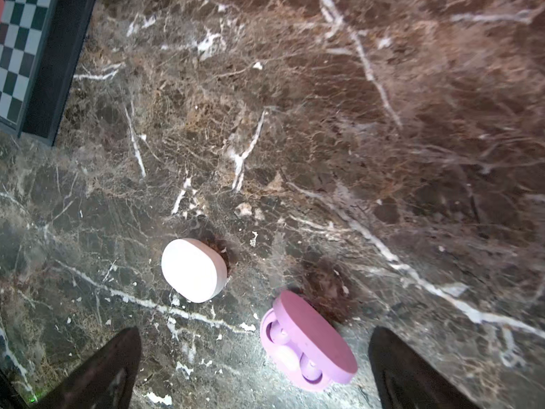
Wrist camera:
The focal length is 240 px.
Align with the lilac charging case @ (x=310, y=353): left or right? Tell me briefly.
Right for the lilac charging case @ (x=310, y=353).
At what distance from the camera does the lilac charging case @ (x=310, y=353) appear? Answer in mm. Tell me briefly.
Estimated at 132 millimeters.
Measure how far the lilac charging case @ (x=310, y=353) sits above or below the gripper's centerline in the wrist view. Answer in mm. Tell me briefly.
About 41 millimeters down.
